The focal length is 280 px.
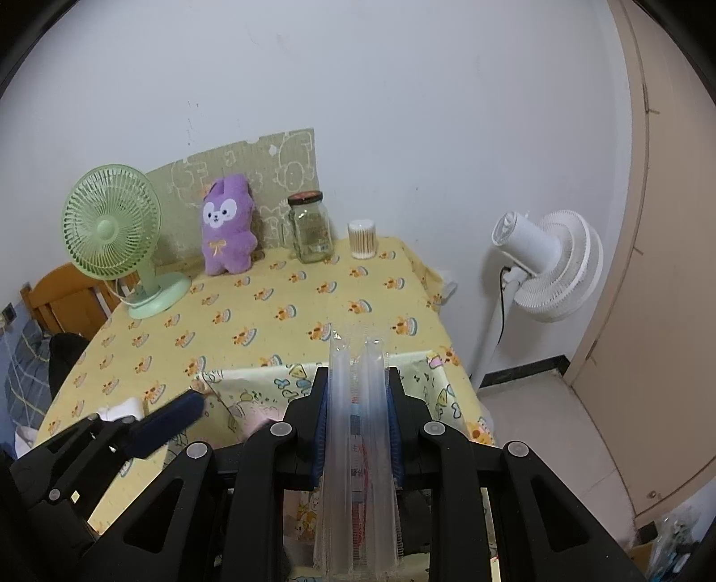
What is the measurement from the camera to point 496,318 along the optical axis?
0.674 m

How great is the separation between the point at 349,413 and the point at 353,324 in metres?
0.301

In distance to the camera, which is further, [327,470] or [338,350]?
[338,350]

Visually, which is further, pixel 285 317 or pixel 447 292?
pixel 447 292

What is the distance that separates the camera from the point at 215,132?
0.481m

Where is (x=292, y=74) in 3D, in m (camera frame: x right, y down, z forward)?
(-0.136, -0.503, 0.428)

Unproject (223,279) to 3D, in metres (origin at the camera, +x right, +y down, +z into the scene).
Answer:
(-0.286, -0.060, 0.551)

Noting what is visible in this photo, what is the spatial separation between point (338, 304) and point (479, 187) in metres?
0.484

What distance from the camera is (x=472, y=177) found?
1.936 ft

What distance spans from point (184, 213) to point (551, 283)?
2.946 ft

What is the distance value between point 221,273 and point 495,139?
2.417ft

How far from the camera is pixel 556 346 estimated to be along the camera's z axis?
39.56 inches

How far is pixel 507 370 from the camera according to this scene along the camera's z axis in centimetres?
106.3

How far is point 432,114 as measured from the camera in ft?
1.641

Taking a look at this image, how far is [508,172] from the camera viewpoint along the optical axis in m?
0.576

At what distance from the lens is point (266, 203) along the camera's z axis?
0.598m

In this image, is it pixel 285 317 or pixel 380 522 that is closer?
pixel 380 522

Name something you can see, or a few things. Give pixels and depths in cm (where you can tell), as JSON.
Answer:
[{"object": "clear plastic packet", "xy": [358, 447]}, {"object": "white floor fan", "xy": [545, 264], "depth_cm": 51.3}]
